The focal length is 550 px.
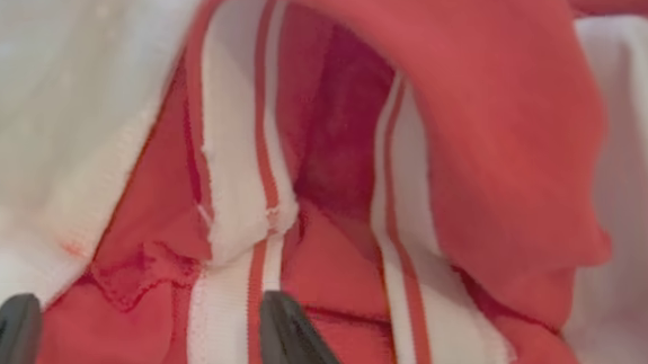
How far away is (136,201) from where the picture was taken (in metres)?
0.121

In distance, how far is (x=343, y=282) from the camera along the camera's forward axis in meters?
0.131

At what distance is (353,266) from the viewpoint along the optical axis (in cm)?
13.4

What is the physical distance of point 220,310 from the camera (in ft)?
0.387

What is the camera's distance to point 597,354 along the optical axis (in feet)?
0.475

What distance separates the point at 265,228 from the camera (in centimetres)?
12.9

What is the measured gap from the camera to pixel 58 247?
11.8 centimetres
